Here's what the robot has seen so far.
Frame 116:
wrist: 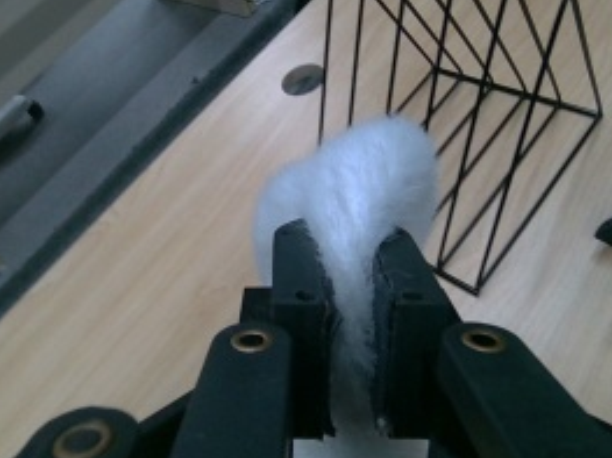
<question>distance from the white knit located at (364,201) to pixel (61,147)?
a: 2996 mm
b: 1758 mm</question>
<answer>b: 1758 mm</answer>
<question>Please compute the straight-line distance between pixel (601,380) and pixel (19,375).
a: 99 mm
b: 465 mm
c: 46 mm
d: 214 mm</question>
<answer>b: 465 mm</answer>
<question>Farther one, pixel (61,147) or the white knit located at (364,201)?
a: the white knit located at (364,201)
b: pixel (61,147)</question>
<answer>b: pixel (61,147)</answer>
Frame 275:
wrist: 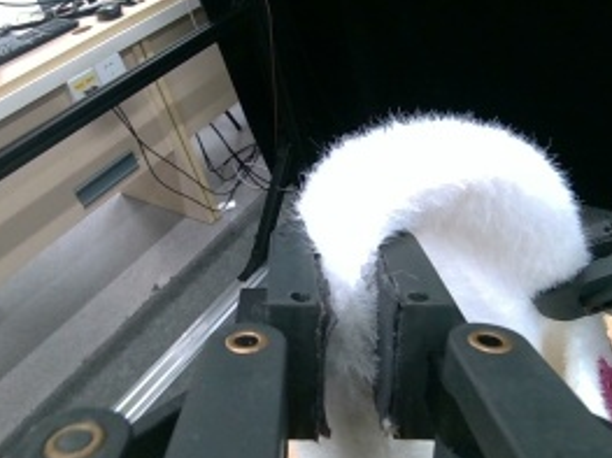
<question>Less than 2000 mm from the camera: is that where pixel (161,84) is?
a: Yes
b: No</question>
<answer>a: Yes</answer>
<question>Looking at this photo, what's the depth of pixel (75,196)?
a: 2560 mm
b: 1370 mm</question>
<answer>b: 1370 mm</answer>
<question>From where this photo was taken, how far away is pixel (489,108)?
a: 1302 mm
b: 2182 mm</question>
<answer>a: 1302 mm</answer>
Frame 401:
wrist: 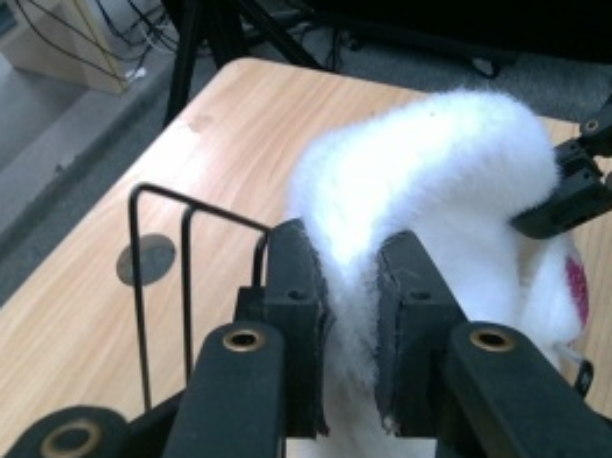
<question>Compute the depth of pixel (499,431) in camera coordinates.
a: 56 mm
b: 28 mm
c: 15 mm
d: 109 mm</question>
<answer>a: 56 mm</answer>
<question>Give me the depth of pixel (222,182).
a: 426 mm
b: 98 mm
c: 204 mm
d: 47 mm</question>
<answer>a: 426 mm</answer>
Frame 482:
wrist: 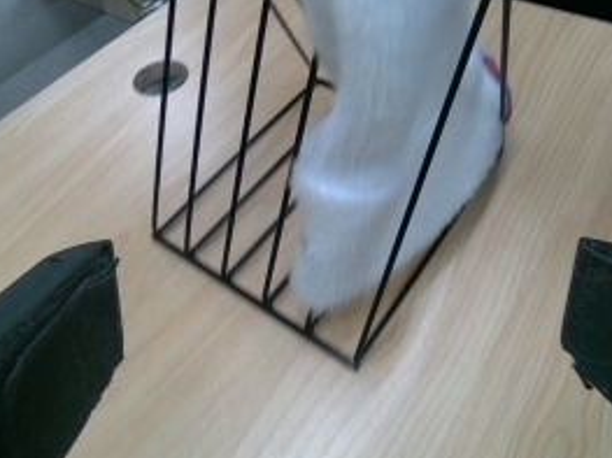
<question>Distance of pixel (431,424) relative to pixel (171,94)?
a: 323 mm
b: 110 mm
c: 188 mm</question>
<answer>a: 323 mm</answer>
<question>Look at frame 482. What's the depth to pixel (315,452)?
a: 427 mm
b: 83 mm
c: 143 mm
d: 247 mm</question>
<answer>d: 247 mm</answer>
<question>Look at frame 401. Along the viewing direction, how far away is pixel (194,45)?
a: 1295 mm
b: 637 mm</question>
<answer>a: 1295 mm</answer>
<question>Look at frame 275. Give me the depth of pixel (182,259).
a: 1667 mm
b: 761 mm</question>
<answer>a: 1667 mm</answer>
